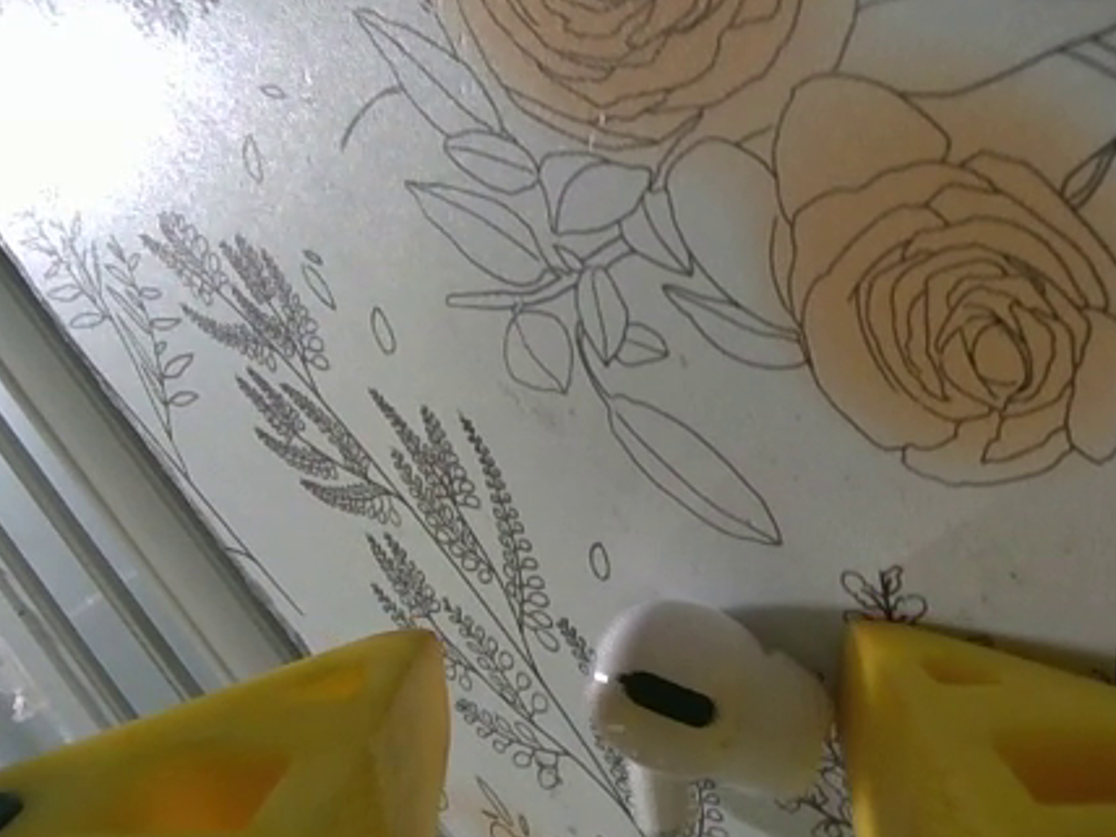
Before I do anything, I need to know how wide the earbud is.
=> Approximately 0.8 in.
